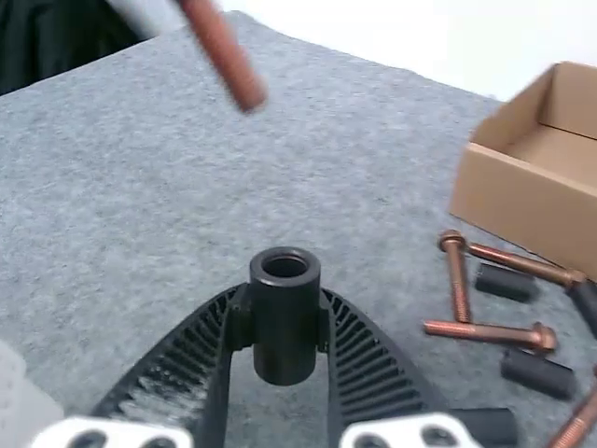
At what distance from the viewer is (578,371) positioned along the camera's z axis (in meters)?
0.248

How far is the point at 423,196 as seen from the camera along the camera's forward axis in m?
0.366

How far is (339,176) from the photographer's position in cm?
39.0

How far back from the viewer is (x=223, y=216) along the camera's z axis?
0.357 m

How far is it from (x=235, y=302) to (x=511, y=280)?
22.3 cm

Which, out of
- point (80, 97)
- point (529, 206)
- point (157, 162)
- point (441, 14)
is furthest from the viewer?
point (80, 97)

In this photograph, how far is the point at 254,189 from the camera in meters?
0.381

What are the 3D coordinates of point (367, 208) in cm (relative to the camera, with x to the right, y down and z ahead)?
(5.1, -1.3, 35.7)

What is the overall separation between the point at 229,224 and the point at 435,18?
354 millimetres

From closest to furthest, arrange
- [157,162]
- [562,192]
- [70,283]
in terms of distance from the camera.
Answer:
[562,192] → [70,283] → [157,162]

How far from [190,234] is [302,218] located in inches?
3.64

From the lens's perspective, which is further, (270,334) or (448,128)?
(448,128)

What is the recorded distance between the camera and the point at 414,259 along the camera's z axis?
0.314m

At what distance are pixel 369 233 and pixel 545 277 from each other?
12.6 centimetres

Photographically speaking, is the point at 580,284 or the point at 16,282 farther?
the point at 16,282

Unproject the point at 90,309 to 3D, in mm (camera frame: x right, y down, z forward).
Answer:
(-151, 59, 294)

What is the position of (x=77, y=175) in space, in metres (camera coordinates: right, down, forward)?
(-0.222, -0.048, 0.408)

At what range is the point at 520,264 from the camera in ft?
0.969

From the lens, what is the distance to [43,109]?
0.510m

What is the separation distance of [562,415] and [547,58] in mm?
361

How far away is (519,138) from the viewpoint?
0.395 m

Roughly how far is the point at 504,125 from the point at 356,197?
0.137 meters

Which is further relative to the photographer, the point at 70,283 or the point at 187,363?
the point at 70,283
